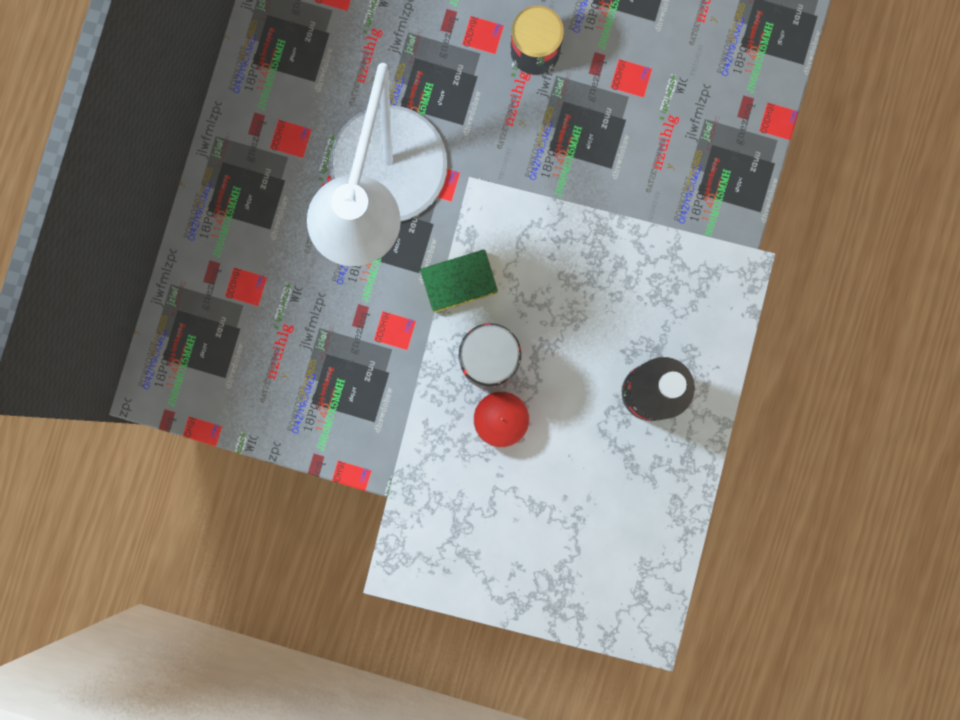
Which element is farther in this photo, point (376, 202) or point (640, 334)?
point (640, 334)

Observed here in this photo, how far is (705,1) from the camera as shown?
8.061 feet

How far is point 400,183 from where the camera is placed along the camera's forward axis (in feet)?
7.97

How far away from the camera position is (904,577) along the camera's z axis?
3256 mm

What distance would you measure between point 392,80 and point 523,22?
21.6cm

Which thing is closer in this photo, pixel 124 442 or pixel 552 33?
pixel 552 33

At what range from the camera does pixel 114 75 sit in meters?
1.96

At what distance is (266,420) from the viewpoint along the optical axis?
2433 millimetres

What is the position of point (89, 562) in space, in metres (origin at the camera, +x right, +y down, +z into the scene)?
(-0.690, 0.358, 3.262)

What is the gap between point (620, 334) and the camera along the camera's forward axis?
2435 millimetres

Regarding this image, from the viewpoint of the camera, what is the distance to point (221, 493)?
3.27m

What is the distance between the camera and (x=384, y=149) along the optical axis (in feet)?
7.78

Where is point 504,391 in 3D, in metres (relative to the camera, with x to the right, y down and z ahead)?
(0.032, 0.041, 2.393)

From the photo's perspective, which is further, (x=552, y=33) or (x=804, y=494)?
(x=804, y=494)

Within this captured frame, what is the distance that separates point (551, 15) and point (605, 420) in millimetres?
530

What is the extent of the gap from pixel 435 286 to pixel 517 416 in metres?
0.20

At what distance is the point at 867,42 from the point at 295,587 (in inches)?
55.40

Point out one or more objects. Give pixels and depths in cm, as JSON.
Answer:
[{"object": "bottle", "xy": [658, 389], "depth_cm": 216.4}, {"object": "jar", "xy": [489, 356], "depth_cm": 228.6}]
